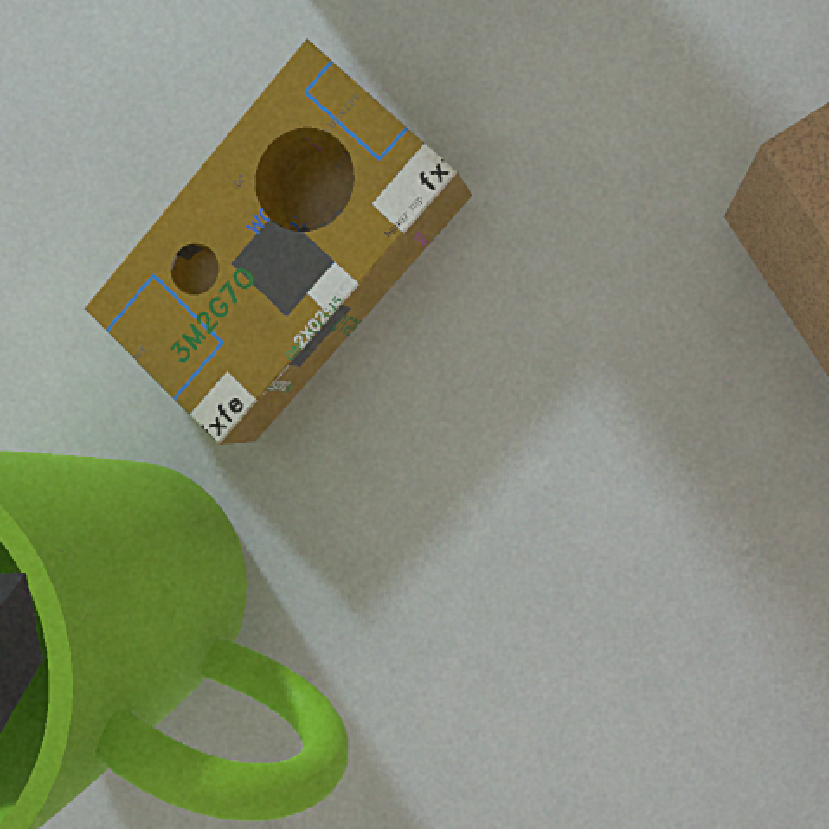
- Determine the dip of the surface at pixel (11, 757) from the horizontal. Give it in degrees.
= 85
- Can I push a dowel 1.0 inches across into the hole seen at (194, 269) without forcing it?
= no
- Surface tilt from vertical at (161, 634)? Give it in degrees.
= 4
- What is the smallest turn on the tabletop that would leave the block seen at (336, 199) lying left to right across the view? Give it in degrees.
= 47
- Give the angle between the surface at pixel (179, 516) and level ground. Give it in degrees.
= 85
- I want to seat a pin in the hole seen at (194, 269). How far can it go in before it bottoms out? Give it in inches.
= 0.3
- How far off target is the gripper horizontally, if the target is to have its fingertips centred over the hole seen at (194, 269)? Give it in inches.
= 4.1
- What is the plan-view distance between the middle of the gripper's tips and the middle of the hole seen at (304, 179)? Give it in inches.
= 3.8
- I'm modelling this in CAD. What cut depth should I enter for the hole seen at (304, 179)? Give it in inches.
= 0.7
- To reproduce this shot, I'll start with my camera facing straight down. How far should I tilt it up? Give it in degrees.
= 12
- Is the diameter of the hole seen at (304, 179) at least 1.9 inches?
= no
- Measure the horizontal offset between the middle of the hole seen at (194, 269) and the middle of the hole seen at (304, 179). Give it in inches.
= 1.3
